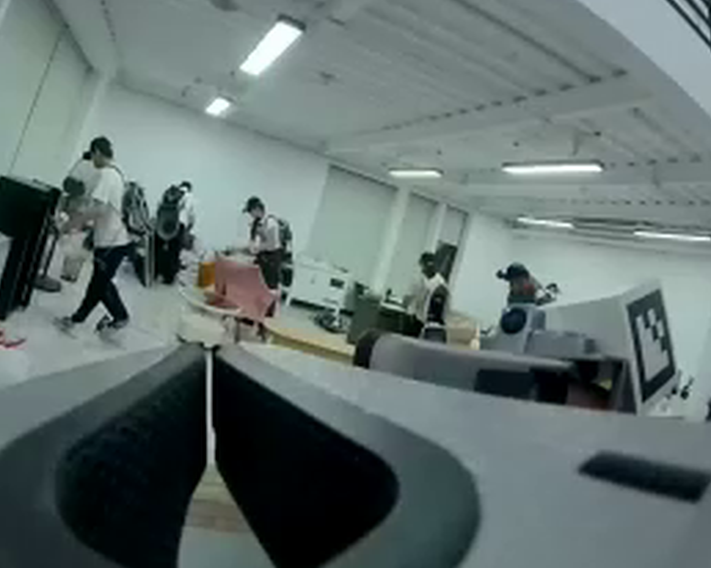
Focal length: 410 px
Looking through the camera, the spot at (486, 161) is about 519 cm away.
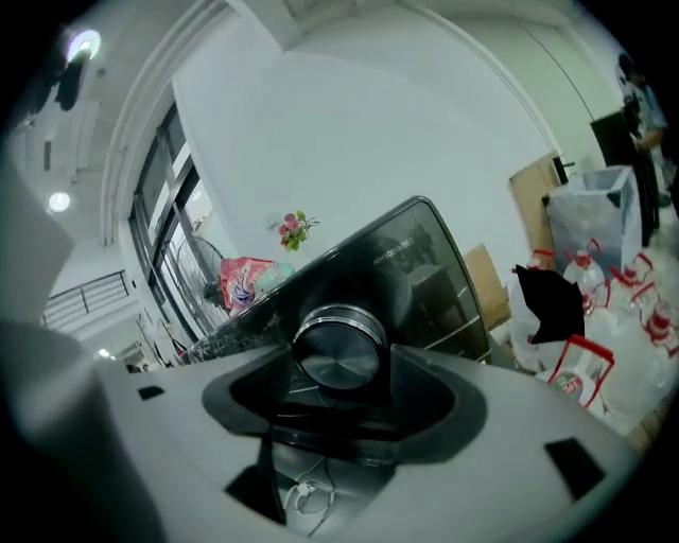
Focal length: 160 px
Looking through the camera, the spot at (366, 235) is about 10 cm away.
